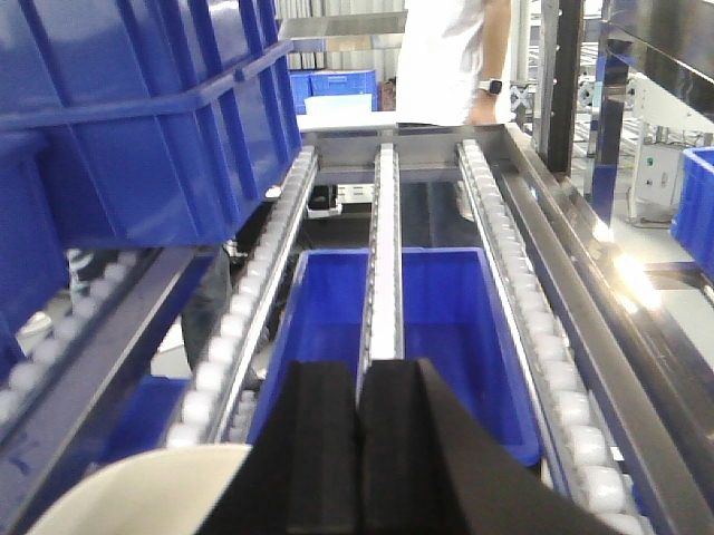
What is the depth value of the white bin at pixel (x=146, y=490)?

The camera is 26.9 cm from the white bin at pixel (x=146, y=490).

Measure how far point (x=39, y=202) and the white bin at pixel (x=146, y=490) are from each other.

Best guess: 42.1 cm.

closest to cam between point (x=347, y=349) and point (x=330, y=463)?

Point (x=330, y=463) is closer to the camera.

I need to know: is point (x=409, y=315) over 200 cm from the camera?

nope

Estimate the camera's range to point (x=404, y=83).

Looks like 134.1 cm.

